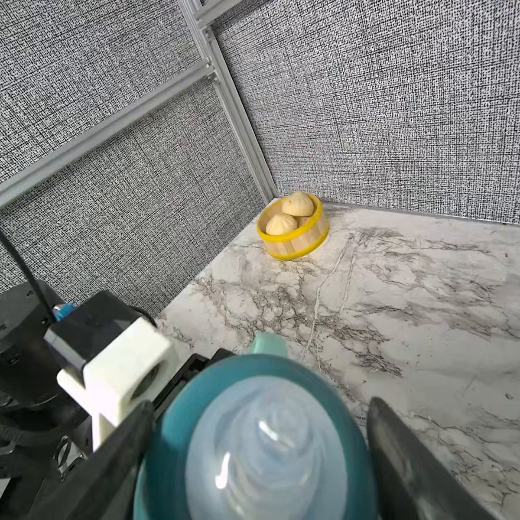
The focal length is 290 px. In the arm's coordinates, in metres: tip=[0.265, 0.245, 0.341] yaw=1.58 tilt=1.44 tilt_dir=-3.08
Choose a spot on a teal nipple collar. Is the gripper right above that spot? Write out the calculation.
Teal nipple collar: pixel (167, 450)
Spot straight below the gripper: (263, 418)
Gap right in the picture ~ -0.018 m
Gap up in the picture ~ -0.015 m
Picture right, in the arm's axes = (cos(yaw), sin(yaw)) = (cos(1.58), sin(1.58)) = (-0.009, 1.000)
Picture up, in the arm's axes = (-sin(yaw), cos(yaw)) = (-1.000, -0.009)
Move = gap right * picture right + gap up * picture up = -0.018 * (-0.009, 1.000) + (-0.015) * (-1.000, -0.009) = (0.015, -0.018) m
New position = tip + move = (0.265, 0.245) + (0.015, -0.018) = (0.280, 0.227) m
Distance to move = sqrt(0.015**2 + (-0.018)**2) = 0.023 m
Lined up (within 0.02 m)? 0.023 >= 0.02, so no
